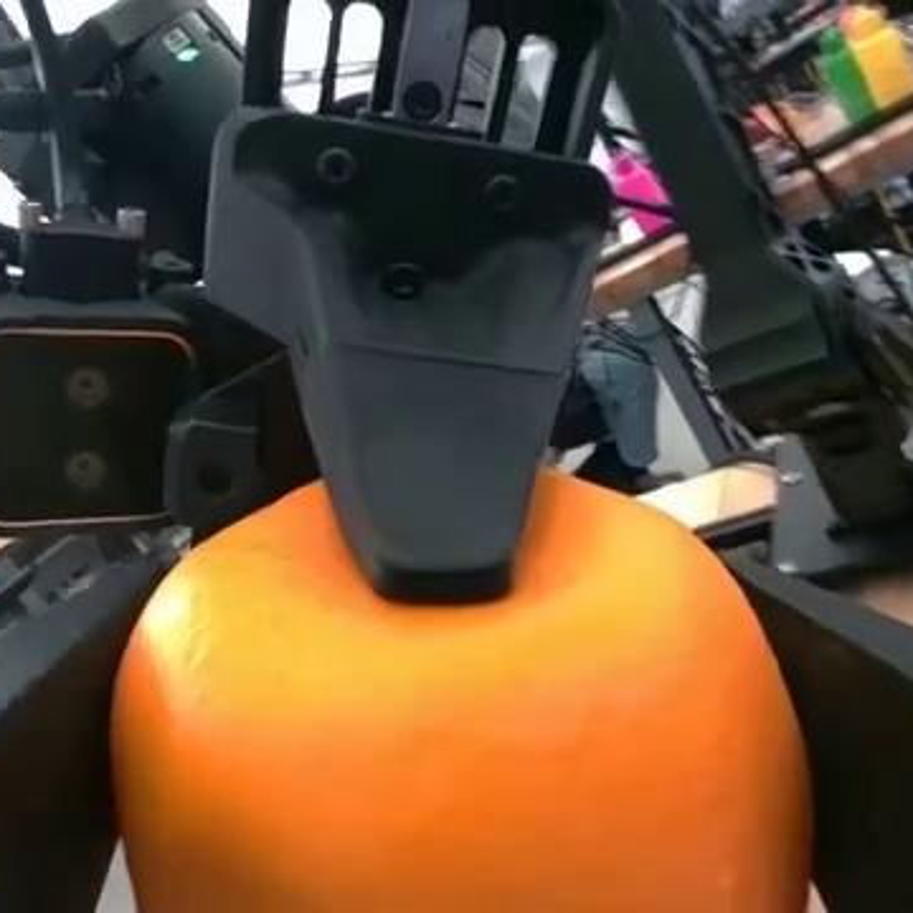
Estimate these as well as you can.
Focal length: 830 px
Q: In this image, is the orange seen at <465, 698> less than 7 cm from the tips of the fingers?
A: Yes
